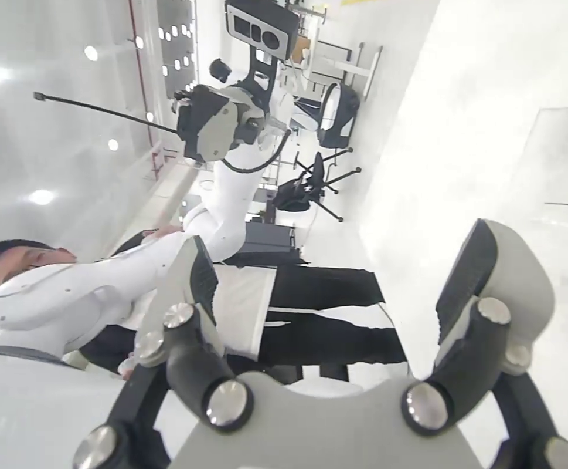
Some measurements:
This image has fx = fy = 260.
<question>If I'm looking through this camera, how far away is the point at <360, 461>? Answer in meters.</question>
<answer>0.051</answer>
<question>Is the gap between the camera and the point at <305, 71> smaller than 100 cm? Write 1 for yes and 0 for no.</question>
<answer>0</answer>
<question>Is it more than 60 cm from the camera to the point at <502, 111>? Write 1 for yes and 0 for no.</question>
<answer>0</answer>
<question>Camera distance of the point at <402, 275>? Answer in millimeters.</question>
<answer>405</answer>
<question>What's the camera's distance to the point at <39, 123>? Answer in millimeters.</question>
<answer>4419</answer>
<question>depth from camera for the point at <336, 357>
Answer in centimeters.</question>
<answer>87.9</answer>
